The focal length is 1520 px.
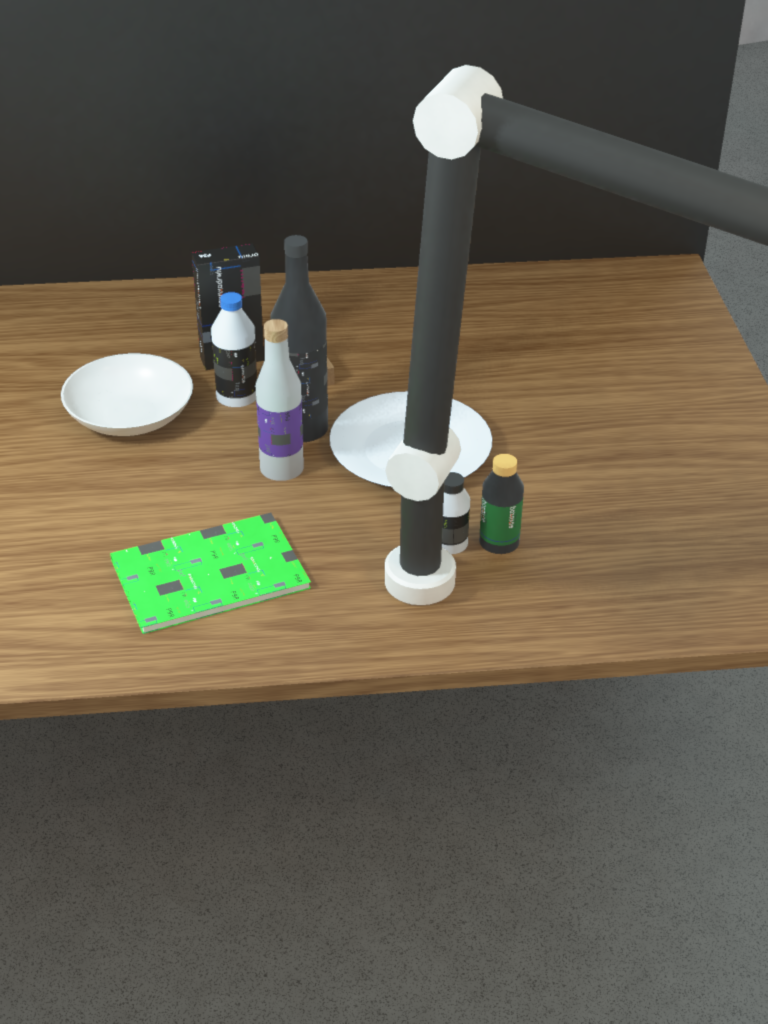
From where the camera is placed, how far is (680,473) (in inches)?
82.73

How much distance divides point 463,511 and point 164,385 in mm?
552

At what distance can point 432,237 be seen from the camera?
157.8cm

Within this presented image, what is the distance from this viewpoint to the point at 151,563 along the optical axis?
1.929 meters

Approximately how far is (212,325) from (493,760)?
0.944 metres

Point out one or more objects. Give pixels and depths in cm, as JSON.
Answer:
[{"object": "box", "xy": [220, 281], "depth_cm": 220.1}, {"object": "book", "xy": [208, 572], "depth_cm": 191.6}]

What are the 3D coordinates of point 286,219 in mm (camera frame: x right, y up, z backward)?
(-158, 473, -2452)

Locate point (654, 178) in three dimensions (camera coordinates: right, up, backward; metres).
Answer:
(0.256, 0.315, -1.436)

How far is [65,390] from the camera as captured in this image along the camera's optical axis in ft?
7.123

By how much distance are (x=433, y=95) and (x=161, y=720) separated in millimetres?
1557

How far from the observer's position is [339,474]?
2.093 meters

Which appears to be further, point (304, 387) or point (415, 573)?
point (304, 387)

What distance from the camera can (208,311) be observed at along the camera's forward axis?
2226 mm

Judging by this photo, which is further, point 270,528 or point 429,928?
point 429,928

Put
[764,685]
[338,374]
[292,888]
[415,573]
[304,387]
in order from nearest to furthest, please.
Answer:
[415,573]
[304,387]
[338,374]
[292,888]
[764,685]

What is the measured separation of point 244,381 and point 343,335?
240 mm

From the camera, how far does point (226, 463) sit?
2.111 m

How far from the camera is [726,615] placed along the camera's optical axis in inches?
74.00
